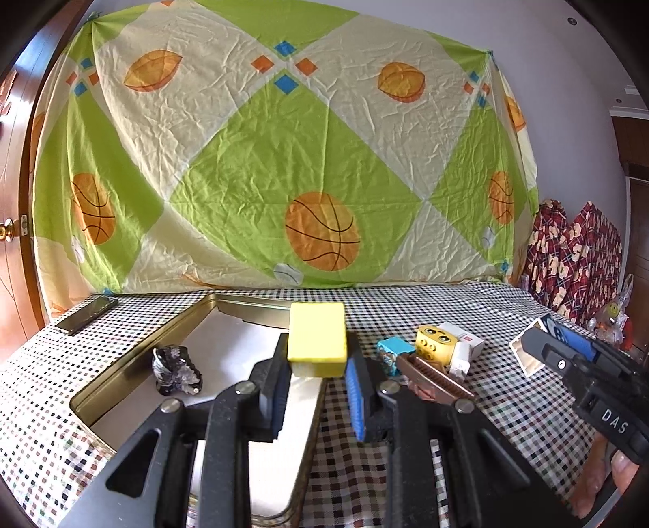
(1) How far back from the lens is point (258, 126)? No need to be exact.
Solution: ~397 mm
(2) In three-dimensional space, how far apart are point (187, 199) and point (201, 237)? No need to be exact.
Solution: ~83 mm
(3) Distance of point (236, 325) from the lens? No need to be exact.
Solution: ~355 mm
(4) how far away is point (236, 325) from point (180, 203)
No need to be exact.
Solution: ~269 mm
(5) Tell me how much more distant point (187, 199) is than point (373, 381). No need to be exact.
Solution: ~333 mm
(6) From the camera's point of view, which is nearer: point (180, 203) or point (433, 175)?
Solution: point (180, 203)
